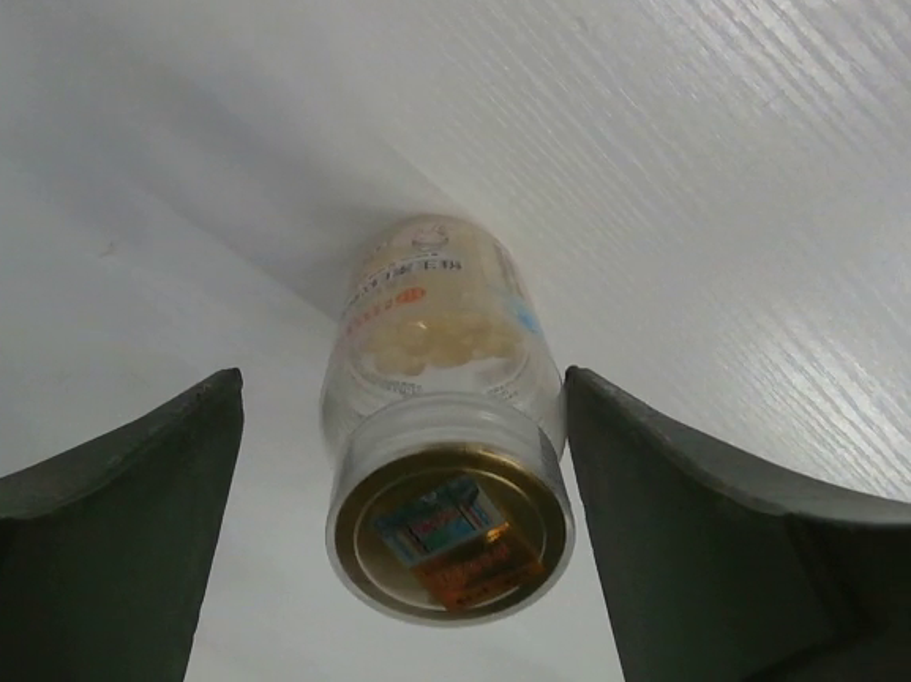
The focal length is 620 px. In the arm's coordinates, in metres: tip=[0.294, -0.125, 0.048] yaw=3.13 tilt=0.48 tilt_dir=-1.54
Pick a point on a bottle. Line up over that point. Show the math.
Bottle: pixel (449, 531)
Where the gripper would land: (403, 381)
Error right in the image ≈ 0.009 m
Error up in the image ≈ 0.006 m (measured parallel to the ground, though from here the point appears below the landing spot)
Image right, in the arm's axes = (cos(yaw), sin(yaw)) = (cos(3.13), sin(3.13)) = (-1.000, 0.012)
Image up, in the arm's axes = (-sin(yaw), cos(yaw)) = (-0.012, -1.000)
Move = error right · image right + error up · image up = 0.009 · (-1.000, 0.012) + 0.006 · (-0.012, -1.000) = (-0.009, -0.006) m
New position = tip + move = (0.294, -0.125) + (-0.009, -0.006) = (0.285, -0.131) m
Distance to move = √((-0.009)² + (-0.006)²) = 0.011 m
Already lined up (within 0.02 m)? 0.011 < 0.02, so yes
